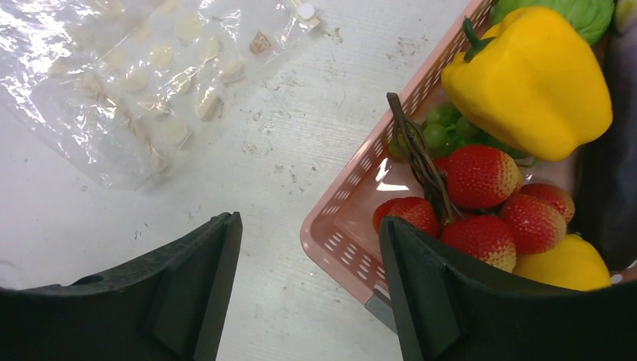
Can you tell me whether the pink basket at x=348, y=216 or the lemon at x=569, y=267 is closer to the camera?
the lemon

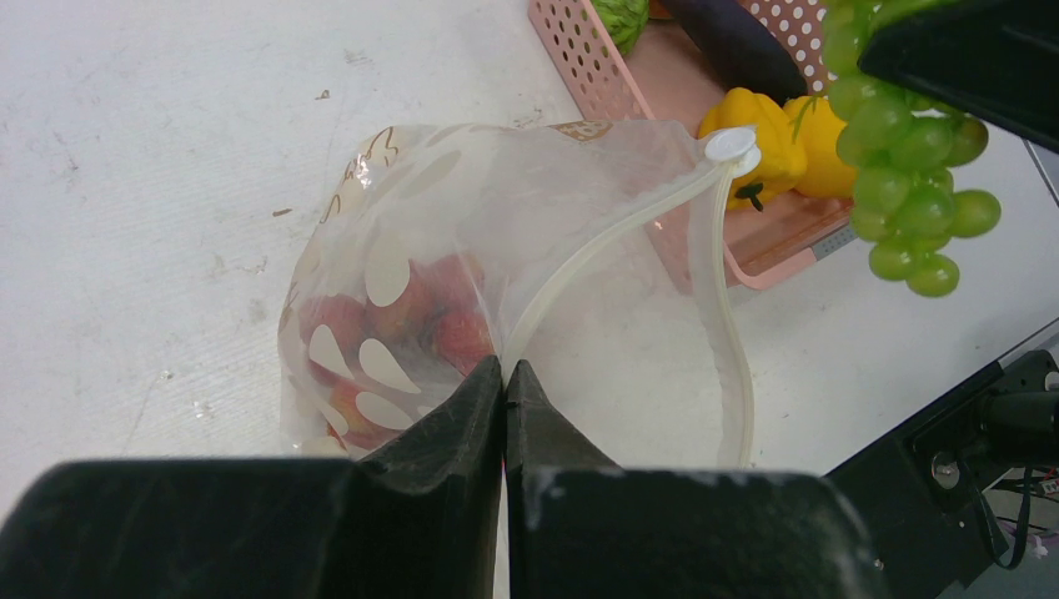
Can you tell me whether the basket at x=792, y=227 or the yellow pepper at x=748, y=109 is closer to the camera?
the yellow pepper

